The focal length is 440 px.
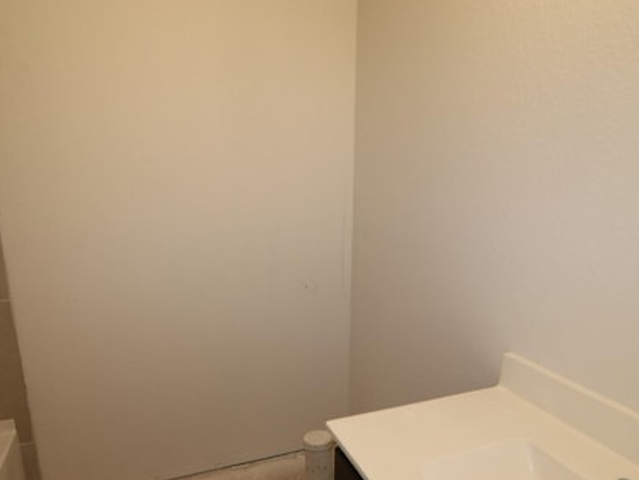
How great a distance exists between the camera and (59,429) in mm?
1690

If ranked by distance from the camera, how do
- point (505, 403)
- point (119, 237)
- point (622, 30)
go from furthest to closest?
1. point (119, 237)
2. point (505, 403)
3. point (622, 30)

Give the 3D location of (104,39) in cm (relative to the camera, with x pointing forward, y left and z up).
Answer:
(157, 73, 68)

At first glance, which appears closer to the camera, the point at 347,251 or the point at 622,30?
the point at 622,30

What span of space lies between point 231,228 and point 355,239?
1.79 feet

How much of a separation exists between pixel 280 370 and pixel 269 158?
0.95m

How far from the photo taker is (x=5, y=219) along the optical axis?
1.54 m

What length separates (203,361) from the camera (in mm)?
1852

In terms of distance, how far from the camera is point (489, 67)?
3.83 ft

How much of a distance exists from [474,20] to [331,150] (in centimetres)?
81

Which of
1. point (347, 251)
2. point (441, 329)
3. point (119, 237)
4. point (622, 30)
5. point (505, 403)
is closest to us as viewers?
point (622, 30)

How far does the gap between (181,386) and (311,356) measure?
0.59 metres

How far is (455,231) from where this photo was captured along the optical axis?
4.29ft

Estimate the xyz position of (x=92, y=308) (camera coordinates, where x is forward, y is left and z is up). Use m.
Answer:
(1.67, 0.86, -0.27)

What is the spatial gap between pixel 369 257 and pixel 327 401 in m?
0.78

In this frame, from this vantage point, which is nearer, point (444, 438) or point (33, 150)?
point (444, 438)

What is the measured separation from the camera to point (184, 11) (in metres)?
1.65

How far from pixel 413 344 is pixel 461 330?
0.93ft

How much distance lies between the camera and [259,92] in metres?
1.78

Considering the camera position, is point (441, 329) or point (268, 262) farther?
point (268, 262)

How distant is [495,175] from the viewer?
1156 mm

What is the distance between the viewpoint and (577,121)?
3.08ft

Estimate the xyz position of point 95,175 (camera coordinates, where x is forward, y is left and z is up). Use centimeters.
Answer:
(161, 80, 22)
